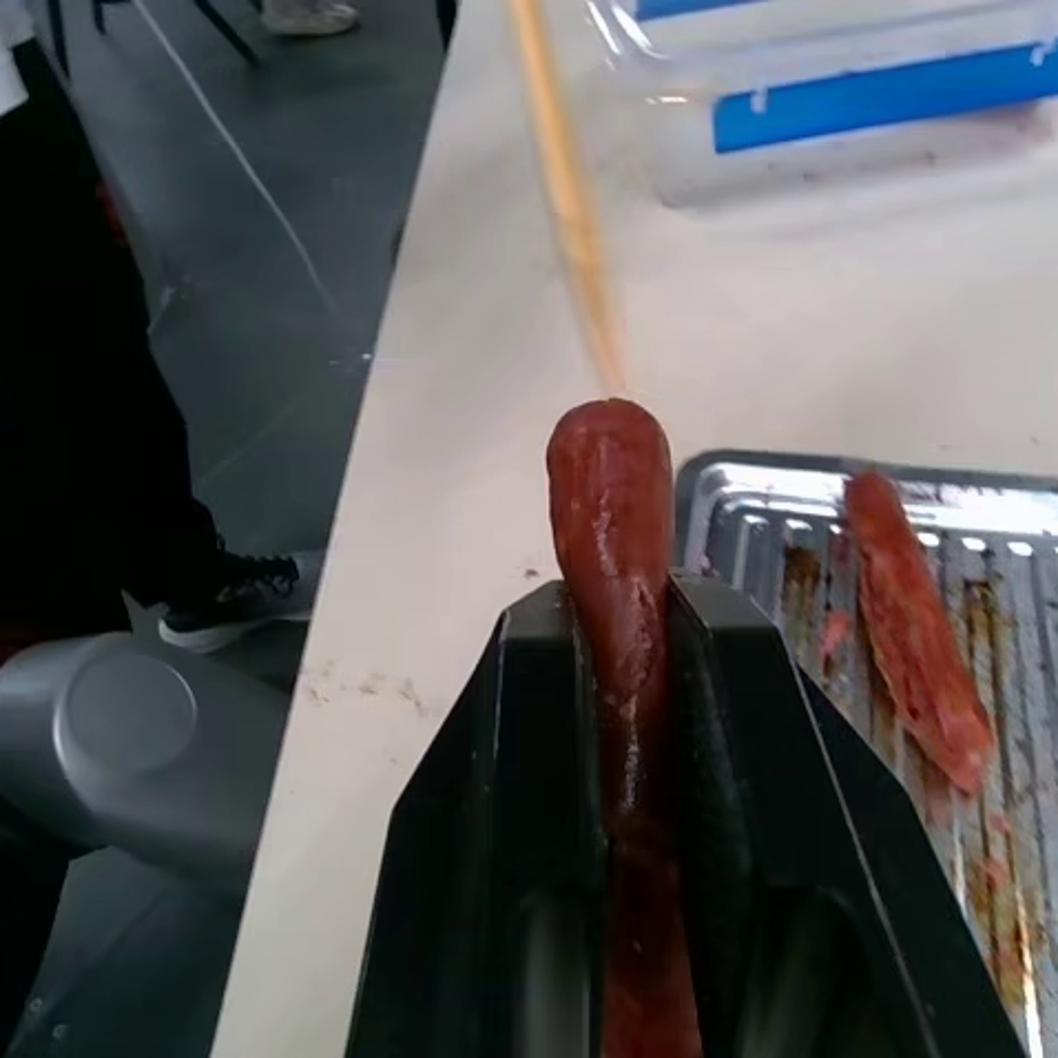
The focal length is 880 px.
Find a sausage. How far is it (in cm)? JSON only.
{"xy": [917, 658], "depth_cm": 21.6}
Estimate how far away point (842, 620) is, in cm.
23.7
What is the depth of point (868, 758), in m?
0.066
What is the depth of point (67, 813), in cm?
34.8
